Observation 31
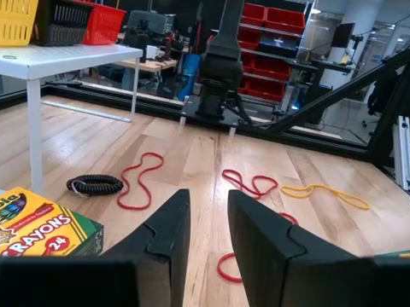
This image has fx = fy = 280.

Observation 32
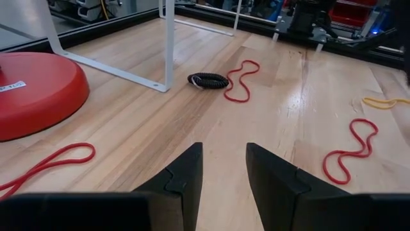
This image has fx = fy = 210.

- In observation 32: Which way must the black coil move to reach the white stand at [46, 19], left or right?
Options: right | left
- left
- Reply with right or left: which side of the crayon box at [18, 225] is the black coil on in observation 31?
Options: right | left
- right
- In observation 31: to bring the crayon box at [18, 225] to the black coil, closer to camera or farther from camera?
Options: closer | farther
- farther
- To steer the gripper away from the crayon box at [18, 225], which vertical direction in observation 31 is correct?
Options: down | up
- up
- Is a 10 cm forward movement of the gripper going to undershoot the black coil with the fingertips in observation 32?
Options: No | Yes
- Yes
